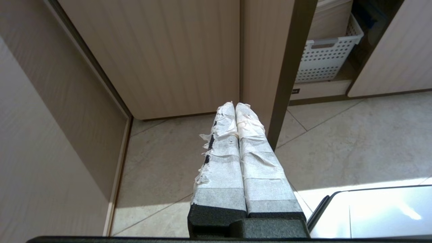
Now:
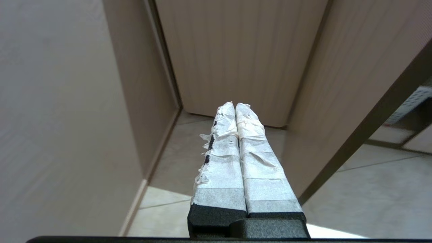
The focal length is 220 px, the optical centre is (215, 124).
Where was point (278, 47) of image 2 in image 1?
[207, 27]
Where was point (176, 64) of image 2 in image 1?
[109, 71]
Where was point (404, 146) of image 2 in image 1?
[348, 95]
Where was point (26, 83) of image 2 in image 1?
out of view
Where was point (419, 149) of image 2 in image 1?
[360, 94]
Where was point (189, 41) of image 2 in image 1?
[114, 42]
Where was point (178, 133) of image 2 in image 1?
[135, 144]
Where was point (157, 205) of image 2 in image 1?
[131, 225]
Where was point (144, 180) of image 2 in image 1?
[110, 203]
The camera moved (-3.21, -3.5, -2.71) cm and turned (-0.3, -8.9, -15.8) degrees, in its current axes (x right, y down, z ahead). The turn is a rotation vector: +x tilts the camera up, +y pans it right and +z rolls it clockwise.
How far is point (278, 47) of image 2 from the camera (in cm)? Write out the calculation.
Same point in image 1: (207, 27)
Lens distortion: small
Corrected for the turn = (207, 27) rotated by (0.3, 8.9, 15.8) degrees = (268, 30)
Shift in y = 30 − 47 = -17 px
Pixels from centre = 30 − 124 = -94 px
Depth = (focal length × move down − pixels from centre × move ahead) ÷ shift = (220 × (-3.5) − (-94) × (-2.71)) ÷ (-17) = (-770 − 254.74) ÷ (-17) = -1024.74 ÷ (-17) = 60.3 cm
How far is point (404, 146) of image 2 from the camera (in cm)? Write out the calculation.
Same point in image 1: (348, 95)
Lens distortion: small
Corrected for the turn = (348, 95) rotated by (0.3, 8.9, 15.8) degrees = (403, 137)
Shift in y = 137 − 146 = -9 px, too small to triangulate
Depth ≈ 79.7 cm
